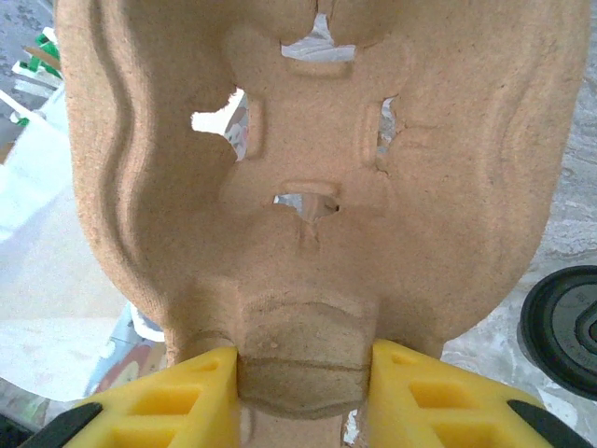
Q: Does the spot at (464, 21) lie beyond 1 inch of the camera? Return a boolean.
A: true
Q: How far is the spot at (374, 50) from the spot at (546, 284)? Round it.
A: approximately 10 inches
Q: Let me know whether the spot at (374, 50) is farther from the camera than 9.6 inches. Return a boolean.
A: false
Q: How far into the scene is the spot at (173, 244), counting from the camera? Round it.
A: approximately 4 inches
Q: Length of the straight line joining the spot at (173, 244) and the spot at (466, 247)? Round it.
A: approximately 3 inches
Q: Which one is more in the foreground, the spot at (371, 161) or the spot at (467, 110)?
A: the spot at (467, 110)
